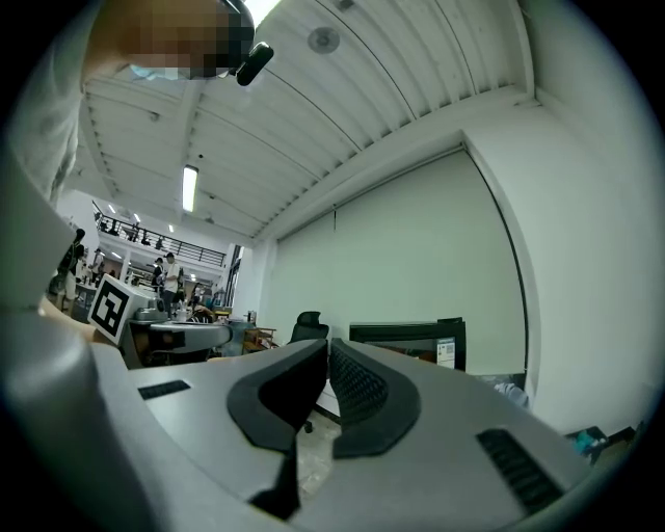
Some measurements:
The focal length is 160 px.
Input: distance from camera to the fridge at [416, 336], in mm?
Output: Around 421 mm.
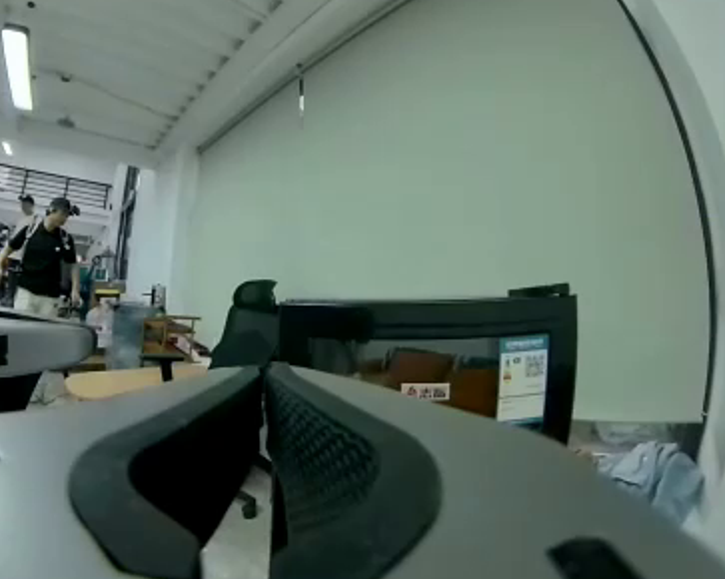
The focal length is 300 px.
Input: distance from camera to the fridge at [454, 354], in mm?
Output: Around 386 mm.
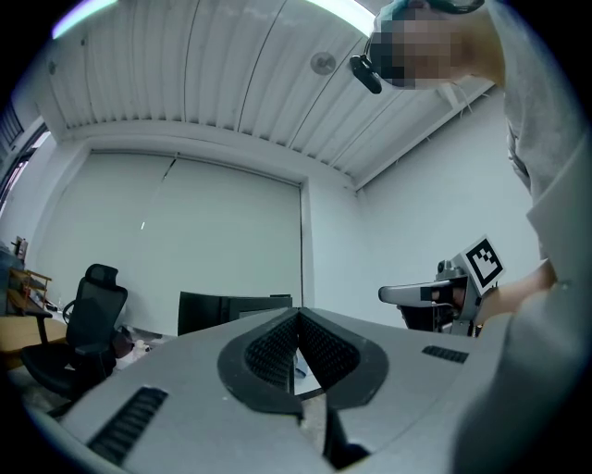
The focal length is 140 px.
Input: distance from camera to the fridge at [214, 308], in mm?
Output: Around 383 mm.
